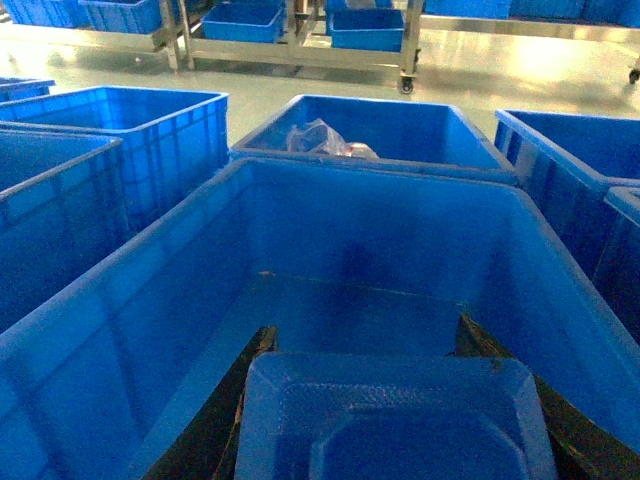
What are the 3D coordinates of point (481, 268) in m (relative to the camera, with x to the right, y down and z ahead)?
(0.174, 0.021, 0.460)

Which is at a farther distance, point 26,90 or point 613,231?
point 26,90

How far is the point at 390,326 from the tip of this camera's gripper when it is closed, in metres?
0.371

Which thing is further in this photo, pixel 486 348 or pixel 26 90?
pixel 26 90

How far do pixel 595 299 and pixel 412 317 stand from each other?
232 millimetres

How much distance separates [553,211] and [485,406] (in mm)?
581

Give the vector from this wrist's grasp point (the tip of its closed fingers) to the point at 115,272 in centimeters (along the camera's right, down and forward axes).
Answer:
(-14.4, -0.8, 15.5)

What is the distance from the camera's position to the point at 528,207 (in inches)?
15.07

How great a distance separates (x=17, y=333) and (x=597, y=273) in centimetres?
51.6

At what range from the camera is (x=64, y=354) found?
0.220 meters

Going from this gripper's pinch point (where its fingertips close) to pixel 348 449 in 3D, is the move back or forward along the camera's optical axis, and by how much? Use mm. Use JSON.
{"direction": "back", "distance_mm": 43}

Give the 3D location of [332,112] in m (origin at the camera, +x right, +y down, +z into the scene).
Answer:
(0.008, -0.302, 0.884)

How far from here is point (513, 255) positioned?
1.264ft

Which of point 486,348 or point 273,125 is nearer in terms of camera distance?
point 486,348

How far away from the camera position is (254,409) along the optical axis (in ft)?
0.209

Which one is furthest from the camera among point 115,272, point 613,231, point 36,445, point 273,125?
point 273,125

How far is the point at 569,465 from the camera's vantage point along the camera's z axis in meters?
0.058

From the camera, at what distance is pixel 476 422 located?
63mm

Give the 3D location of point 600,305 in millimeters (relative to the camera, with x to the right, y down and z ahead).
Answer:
(169, 34, 250)

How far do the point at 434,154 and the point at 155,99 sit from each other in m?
0.634

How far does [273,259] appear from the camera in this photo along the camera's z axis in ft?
1.726

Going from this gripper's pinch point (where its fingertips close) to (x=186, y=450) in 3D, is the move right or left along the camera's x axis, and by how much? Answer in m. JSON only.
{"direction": "left", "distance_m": 0.030}

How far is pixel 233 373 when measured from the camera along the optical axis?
0.072 metres

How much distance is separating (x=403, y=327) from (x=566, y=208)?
10.79 inches

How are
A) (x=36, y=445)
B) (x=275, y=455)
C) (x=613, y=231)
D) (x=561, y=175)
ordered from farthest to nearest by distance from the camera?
(x=561, y=175), (x=613, y=231), (x=36, y=445), (x=275, y=455)

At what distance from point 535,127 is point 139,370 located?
86.2cm

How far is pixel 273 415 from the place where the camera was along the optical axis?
0.065 metres
